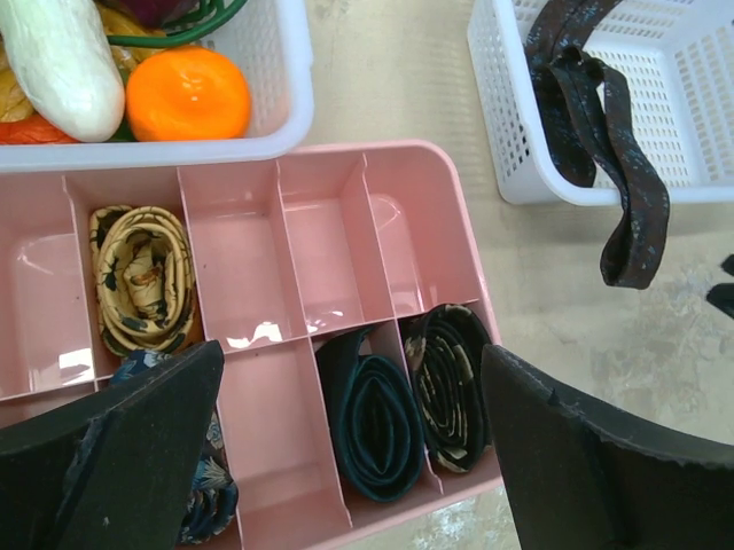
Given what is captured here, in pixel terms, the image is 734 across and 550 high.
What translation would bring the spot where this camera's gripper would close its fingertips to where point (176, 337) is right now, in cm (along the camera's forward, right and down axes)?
(10.7, -10.6, 0.9)

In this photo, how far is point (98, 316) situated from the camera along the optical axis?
0.829 ft

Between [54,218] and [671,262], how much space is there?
563 mm

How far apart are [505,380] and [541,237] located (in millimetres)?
343

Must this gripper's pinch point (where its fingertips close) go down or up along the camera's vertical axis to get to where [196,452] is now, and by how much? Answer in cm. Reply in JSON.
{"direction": "down", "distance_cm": 2.5}

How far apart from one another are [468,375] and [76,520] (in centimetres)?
26.5

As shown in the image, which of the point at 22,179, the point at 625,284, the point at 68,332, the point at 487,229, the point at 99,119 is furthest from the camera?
the point at 487,229

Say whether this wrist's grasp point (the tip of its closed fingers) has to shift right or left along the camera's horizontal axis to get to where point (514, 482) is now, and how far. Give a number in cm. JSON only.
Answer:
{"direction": "right", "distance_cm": 4.4}

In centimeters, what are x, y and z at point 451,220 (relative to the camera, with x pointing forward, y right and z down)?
(32.4, 5.6, -4.2)

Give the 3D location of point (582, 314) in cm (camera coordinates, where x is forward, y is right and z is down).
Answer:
(43.0, 20.1, 3.5)

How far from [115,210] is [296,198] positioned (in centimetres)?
12.5

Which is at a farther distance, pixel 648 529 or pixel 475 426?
pixel 475 426

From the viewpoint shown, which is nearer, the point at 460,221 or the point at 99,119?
the point at 99,119

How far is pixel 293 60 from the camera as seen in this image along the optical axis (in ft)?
0.898

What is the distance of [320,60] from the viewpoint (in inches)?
15.67

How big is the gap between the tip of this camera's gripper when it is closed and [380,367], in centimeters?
14.2

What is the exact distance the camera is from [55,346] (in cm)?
28.8

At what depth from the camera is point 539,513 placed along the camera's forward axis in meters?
0.097

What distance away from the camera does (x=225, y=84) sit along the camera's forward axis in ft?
0.980

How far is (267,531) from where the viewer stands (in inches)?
10.21

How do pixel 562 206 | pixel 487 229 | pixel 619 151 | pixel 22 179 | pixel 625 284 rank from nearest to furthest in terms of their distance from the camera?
pixel 22 179 < pixel 625 284 < pixel 619 151 < pixel 487 229 < pixel 562 206

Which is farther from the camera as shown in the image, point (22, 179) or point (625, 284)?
point (625, 284)

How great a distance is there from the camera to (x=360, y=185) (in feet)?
1.036

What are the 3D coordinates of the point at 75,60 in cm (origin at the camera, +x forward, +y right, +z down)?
(25.3, -17.2, -12.5)

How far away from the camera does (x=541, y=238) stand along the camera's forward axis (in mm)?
433

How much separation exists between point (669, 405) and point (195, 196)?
0.474 meters

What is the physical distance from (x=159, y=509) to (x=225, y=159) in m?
0.191
